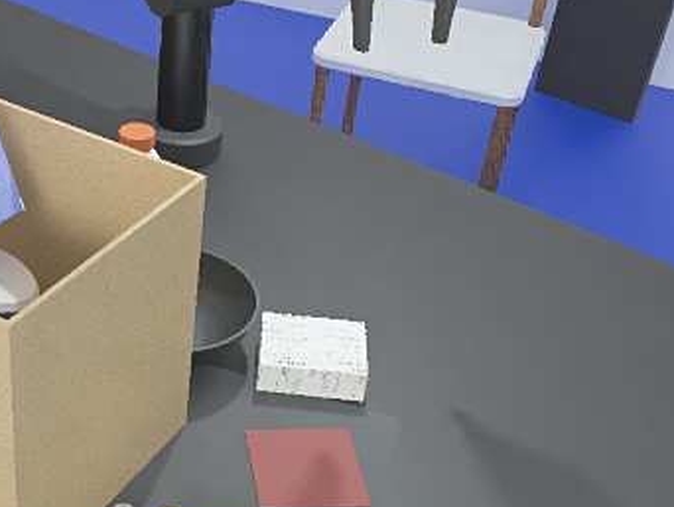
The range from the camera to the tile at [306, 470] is 816 millimeters.
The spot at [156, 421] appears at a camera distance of 788 millimeters.
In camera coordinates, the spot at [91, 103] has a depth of 1257 millimeters.
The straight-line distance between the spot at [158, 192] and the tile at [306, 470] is 237 millimeters.
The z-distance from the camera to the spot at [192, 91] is 1131 millimeters.
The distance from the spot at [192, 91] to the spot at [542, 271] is 390 millimeters.
